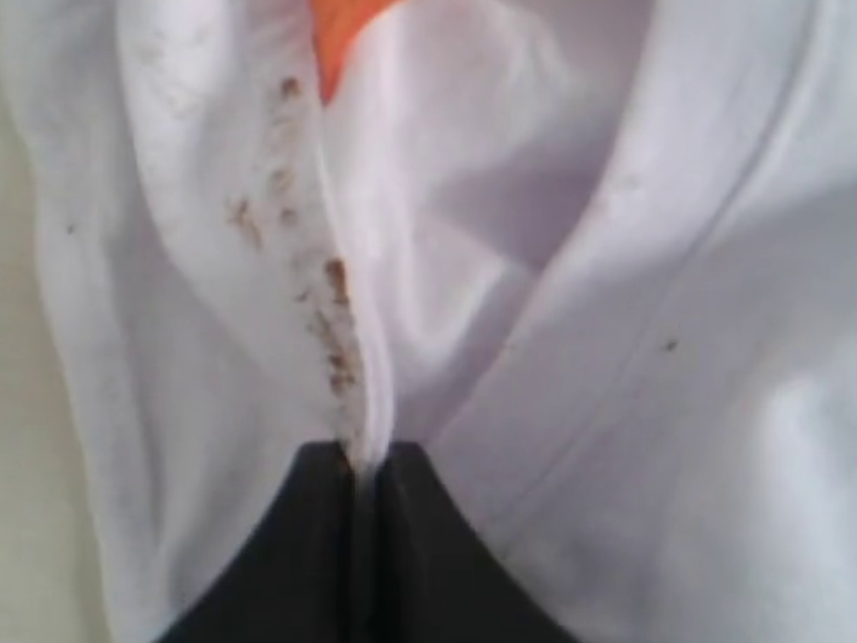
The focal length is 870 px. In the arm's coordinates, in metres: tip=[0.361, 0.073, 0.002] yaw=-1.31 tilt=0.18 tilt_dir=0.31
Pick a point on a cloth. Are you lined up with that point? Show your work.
Cloth: pixel (594, 221)
Spot straight below the gripper: (368, 442)
Offset right in the image ≈ 0.036 m
Offset up in the image ≈ 0.037 m
Image right, in the arm's axes = (cos(yaw), sin(yaw)) = (cos(-1.31), sin(-1.31)) = (0.258, -0.966)
Image up, in the arm's axes = (-sin(yaw), cos(yaw)) = (0.966, 0.258)
Move = offset right · image right + offset up · image up = 0.036 · (0.258, -0.966) + 0.037 · (0.966, 0.258) = (0.045, -0.025) m
Target = tip + move = (0.361, 0.073) + (0.045, -0.025) = (0.406, 0.048) m
Distance to move = √(0.045² + (-0.025)²) = 0.051 m
Lined up (within 0.02 m)? 0.051 ≥ 0.02, so no
